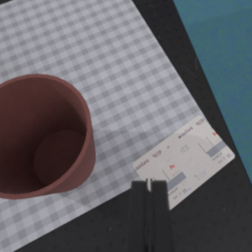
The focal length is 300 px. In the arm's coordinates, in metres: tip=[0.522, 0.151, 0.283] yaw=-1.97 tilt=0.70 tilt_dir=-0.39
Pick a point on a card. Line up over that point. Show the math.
Card: at (184, 159)
Where the gripper would land if it went straight down: (150, 211)
Offset right in the picture ~ 0.034 m
Offset up in the picture ~ 0.046 m
Picture right, in the arm's axes = (cos(yaw), sin(yaw)) = (cos(-1.97), sin(-1.97)) = (-0.389, -0.921)
Picture up, in the arm's axes = (-sin(yaw), cos(yaw)) = (0.921, -0.389)
Move = offset right * picture right + offset up * picture up = 0.034 * (-0.389, -0.921) + 0.046 * (0.921, -0.389) = (0.029, -0.049) m
Target = tip + move = (0.522, 0.151) + (0.029, -0.049) = (0.551, 0.102) m
Length of the move = sqrt(0.029**2 + (-0.049)**2) = 0.057 m
Lined up already (within 0.02 m)? 0.057 >= 0.02, so no
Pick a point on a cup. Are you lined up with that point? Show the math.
Cup: at (29, 139)
Where the gripper would land if it went straight down: (150, 211)
Offset right in the picture ~ -0.110 m
Offset up in the picture ~ 0.062 m
Picture right, in the arm's axes = (cos(yaw), sin(yaw)) = (cos(-1.97), sin(-1.97)) = (-0.389, -0.921)
Picture up, in the arm's axes = (-sin(yaw), cos(yaw)) = (0.921, -0.389)
Move = offset right * picture right + offset up * picture up = -0.110 * (-0.389, -0.921) + 0.062 * (0.921, -0.389) = (0.100, 0.077) m
Target = tip + move = (0.522, 0.151) + (0.100, 0.077) = (0.622, 0.228) m
Length of the move = sqrt(0.100**2 + 0.077**2) = 0.126 m
Lined up (within 0.02 m)? 0.126 >= 0.02, so no
